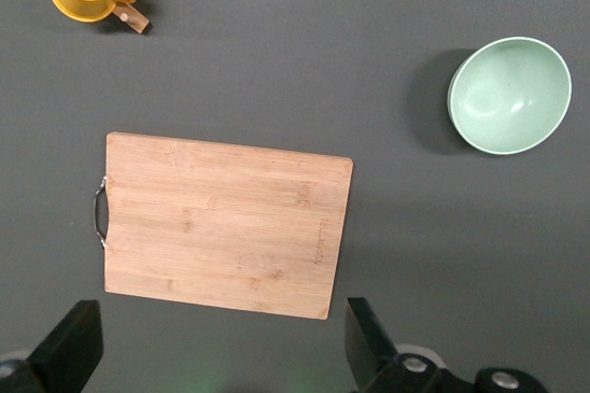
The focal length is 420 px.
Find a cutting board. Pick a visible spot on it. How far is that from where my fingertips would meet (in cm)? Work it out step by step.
Where the fingertips would meet: at (224, 326), depth ≈ 16.4 cm
Cutting board: at (227, 225), depth ≈ 57.9 cm
Ahead = object depth − fingertip depth = 57.9 − 16.4 = 41.5 cm
Right of the fingertips ≈ -2.2 cm
Down from the fingertips ≈ 1.7 cm
Distance = √(ahead² + right² + down²) = √(41.5² + (-2.2)² + 1.7²) = 41.6 cm
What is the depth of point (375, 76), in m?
0.534
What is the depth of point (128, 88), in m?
0.556
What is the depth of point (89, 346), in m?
0.141
